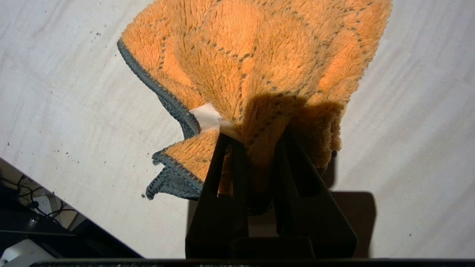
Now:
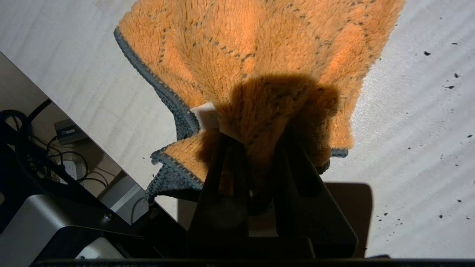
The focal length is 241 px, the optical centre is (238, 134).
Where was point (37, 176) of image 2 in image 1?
out of view
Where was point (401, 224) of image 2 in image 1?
hidden
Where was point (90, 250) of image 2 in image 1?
[11, 252]
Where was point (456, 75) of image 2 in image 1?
hidden
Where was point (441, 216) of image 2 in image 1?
hidden
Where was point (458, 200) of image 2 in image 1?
hidden
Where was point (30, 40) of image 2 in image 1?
out of view
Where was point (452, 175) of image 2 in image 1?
hidden
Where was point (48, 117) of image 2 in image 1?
hidden
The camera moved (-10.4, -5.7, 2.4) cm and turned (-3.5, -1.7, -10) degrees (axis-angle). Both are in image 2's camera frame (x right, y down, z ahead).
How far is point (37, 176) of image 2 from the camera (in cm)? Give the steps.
Same point in image 1: out of view, so can't triangulate
Estimated depth ≈ 27.6 cm
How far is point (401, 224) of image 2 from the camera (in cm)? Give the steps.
Same point in image 1: hidden, so can't triangulate
Estimated depth ≈ 14.1 cm
